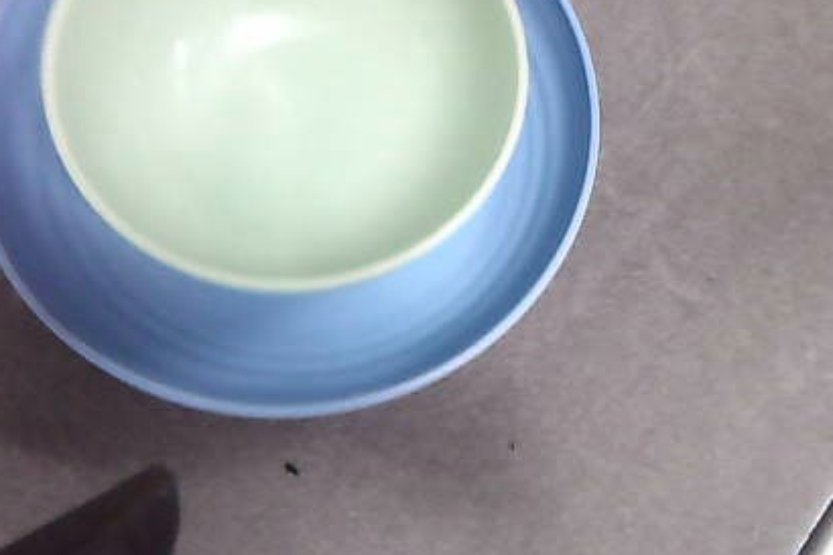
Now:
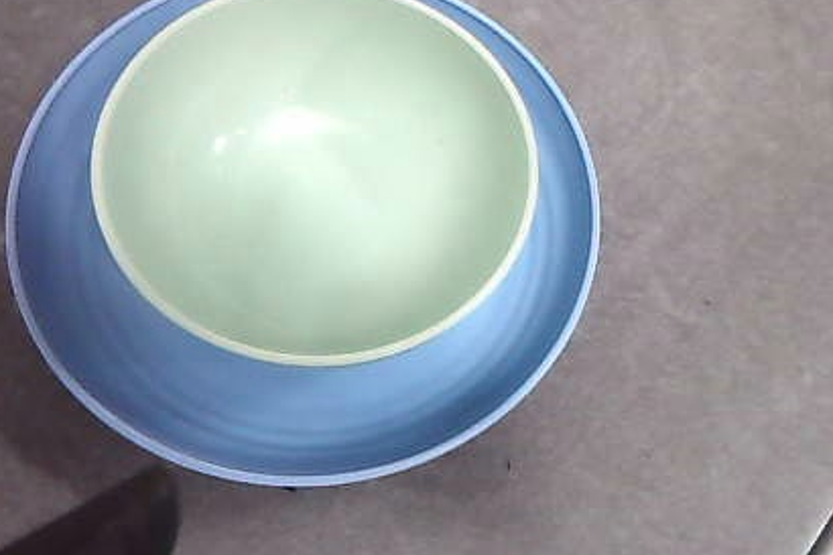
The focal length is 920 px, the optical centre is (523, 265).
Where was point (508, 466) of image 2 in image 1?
[512, 447]
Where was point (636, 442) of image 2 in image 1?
[640, 420]
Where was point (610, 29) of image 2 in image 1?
[609, 5]
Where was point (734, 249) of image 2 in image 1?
[736, 225]
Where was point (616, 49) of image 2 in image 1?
[615, 26]
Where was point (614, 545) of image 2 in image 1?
[619, 524]
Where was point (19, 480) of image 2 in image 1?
[22, 467]
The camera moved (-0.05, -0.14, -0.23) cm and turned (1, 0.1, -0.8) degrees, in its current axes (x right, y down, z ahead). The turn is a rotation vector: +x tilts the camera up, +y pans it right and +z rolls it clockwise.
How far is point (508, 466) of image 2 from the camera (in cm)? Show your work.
Same point in image 1: (512, 447)
Lens distortion: small
With the camera's turn undone = (512, 447) rotated by (-1, -0.1, 0.8) degrees = (508, 464)
Disparity in y = 464 - 466 = -2 px, too small to triangulate
Estimated depth ~ 32.3 cm
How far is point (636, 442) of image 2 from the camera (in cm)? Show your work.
Same point in image 1: (640, 420)
Lens distortion: small
With the camera's turn undone = (640, 420) rotated by (-1, -0.1, 0.8) degrees = (636, 438)
Disparity in y = 438 - 442 = -4 px, too small to triangulate
Estimated depth ~ 33.2 cm
